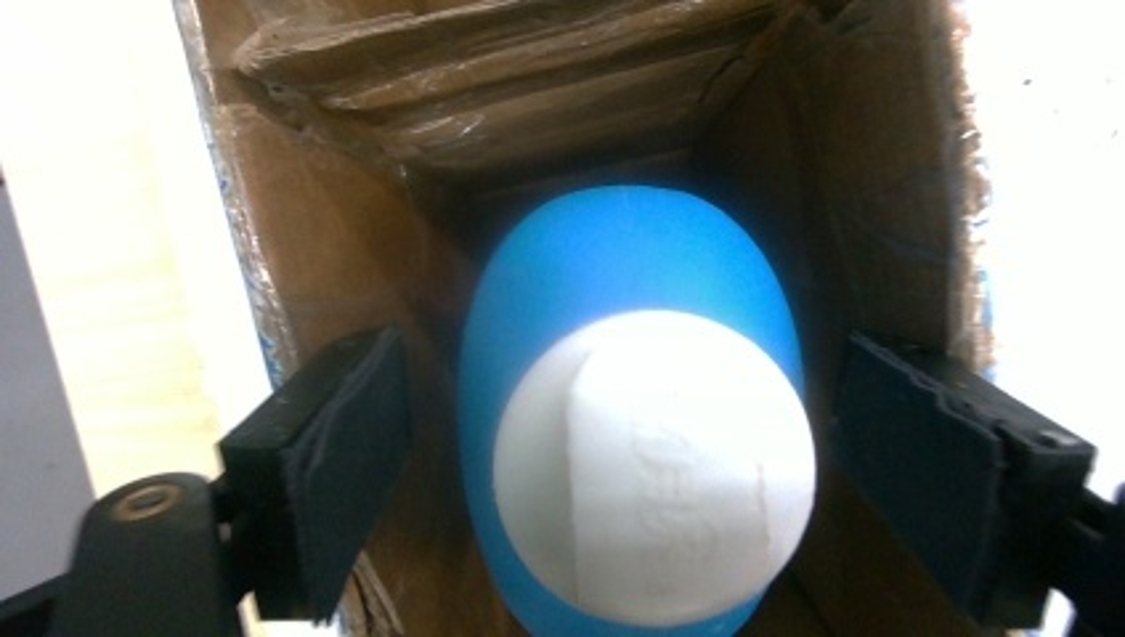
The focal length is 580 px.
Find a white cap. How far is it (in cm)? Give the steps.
Location: (654, 471)
Edge pixels: (494, 468), (813, 468)
Apparent size = 813 - 494 = 319 px
Actual size ≈ 2.9 cm
Depth = focal length · actual size / apparent size = 580 · 2.9 / 319 = 5.3 cm
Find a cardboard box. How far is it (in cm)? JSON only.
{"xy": [778, 107], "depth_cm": 12.9}
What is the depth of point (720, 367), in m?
0.05
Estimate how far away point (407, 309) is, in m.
0.13
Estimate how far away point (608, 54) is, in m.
0.12
